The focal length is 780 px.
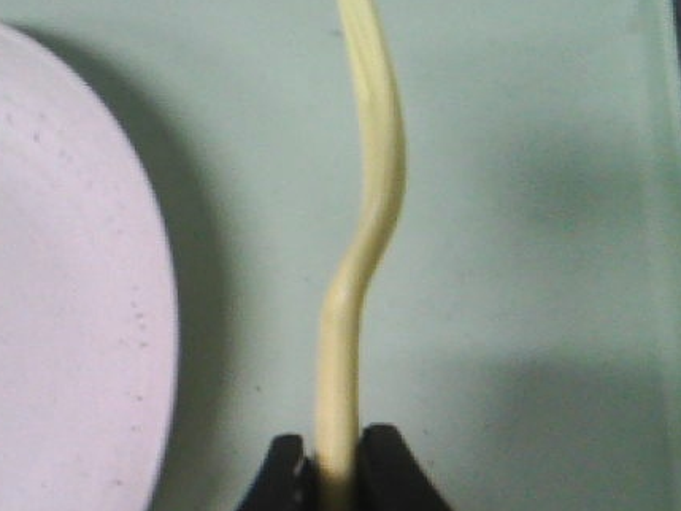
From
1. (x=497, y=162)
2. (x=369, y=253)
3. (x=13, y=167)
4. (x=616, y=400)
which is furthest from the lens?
(x=13, y=167)

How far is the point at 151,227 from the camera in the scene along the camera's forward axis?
0.612ft

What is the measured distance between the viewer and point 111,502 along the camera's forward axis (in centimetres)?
18.6

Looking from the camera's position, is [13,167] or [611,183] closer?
[611,183]

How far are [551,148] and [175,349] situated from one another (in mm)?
106

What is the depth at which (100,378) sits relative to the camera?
0.202 meters

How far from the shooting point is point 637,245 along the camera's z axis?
7.46 inches

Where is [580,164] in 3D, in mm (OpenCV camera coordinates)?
(60, -23, 198)

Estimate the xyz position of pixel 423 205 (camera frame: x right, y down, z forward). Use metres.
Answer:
(0.021, -0.013, 0.202)

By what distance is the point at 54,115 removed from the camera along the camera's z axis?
0.702 feet

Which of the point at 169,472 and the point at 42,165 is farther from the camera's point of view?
the point at 42,165

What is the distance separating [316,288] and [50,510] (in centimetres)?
8.7

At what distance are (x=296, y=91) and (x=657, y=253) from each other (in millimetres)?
103

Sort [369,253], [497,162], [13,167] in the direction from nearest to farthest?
[369,253] < [497,162] < [13,167]

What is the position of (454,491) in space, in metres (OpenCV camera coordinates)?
(0.027, 0.055, 0.181)

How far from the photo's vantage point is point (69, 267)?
0.212 m

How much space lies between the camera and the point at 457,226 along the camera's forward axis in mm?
199

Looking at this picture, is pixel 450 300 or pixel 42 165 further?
pixel 42 165

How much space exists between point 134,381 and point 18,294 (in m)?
0.045

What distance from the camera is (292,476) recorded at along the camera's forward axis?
0.096 m

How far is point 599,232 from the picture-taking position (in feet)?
0.630

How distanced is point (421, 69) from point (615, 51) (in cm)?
4.9

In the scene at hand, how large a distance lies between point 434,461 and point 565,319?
0.046 meters
